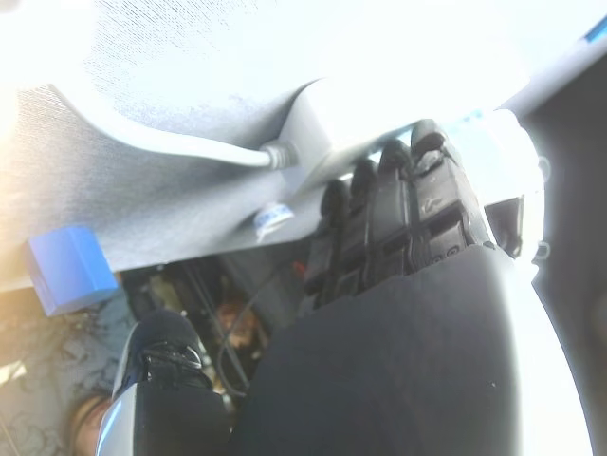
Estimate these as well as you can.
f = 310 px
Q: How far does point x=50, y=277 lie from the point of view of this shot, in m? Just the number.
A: 0.144
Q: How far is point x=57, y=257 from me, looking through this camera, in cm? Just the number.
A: 14.7
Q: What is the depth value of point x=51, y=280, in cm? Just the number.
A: 14.4
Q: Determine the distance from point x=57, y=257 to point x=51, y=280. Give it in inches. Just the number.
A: 0.4
